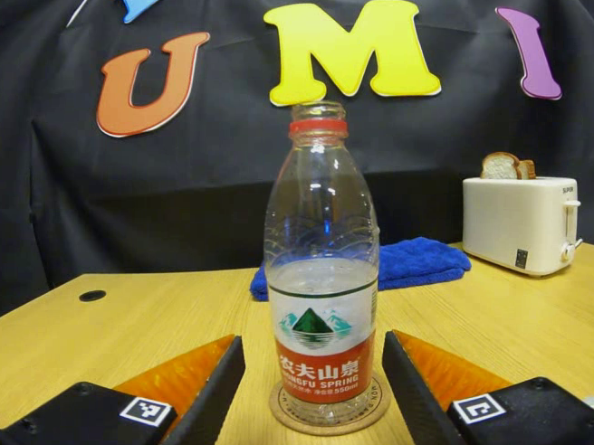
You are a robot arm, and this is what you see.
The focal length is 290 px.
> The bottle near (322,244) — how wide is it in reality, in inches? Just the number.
2.1
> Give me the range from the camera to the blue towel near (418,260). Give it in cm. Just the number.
39.9
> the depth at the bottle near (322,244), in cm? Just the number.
12.6
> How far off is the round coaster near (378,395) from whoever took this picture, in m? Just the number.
0.170
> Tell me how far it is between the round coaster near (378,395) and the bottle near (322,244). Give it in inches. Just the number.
5.6
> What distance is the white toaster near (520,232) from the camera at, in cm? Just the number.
32.8
